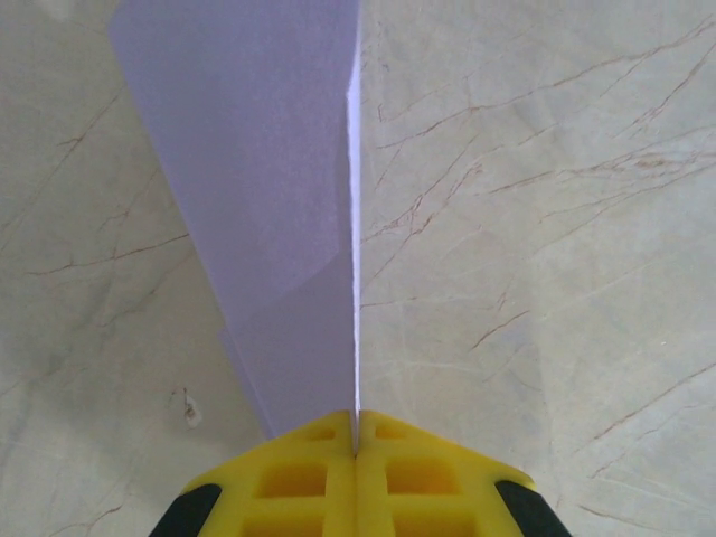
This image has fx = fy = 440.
<question>I need to know if the paper near (269, 224) is closer than 8 cm to the camera.</question>
<answer>Nope.</answer>
<question>Checking: how far is point (331, 458) from my camera right now in centimeters? Number only.</question>
<answer>7.1</answer>
<question>Distance from point (665, 435) to point (406, 426) in centimeters? Number only.</question>
<answer>7.9</answer>
<question>I want to know how far point (665, 435) is from the camera. Answer in centimeters. Number only.</question>
<answer>11.3</answer>
<question>Can you tell how far point (265, 194) is from the camera in centimeters? Number only.</question>
<answer>12.7</answer>
<question>Point (691, 378) vs point (110, 321): is the first one farther from the camera?</question>
<answer>Nope.</answer>
